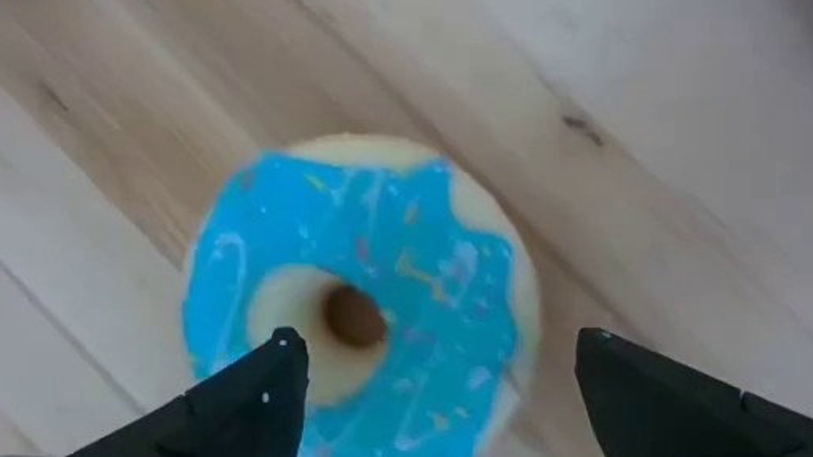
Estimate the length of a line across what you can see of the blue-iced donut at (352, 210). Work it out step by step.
Real span ≈ 7.7 cm
Opposite edges: (226, 185), (502, 420)
Span in pixels = √((502 - 226)² + (420 - 185)²) = 362 px
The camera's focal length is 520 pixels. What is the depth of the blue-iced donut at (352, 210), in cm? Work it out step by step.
Depth = focal length · real span / span in pixels = 520 · 7.7 / 362 = 11.1 cm
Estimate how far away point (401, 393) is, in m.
0.109
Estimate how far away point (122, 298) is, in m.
0.153
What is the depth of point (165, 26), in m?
0.134
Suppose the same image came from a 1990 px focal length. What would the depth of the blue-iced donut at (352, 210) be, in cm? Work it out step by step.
Depth = focal length · real span / span in pixels = 1990 · 7.7 / 362 = 42.3 cm
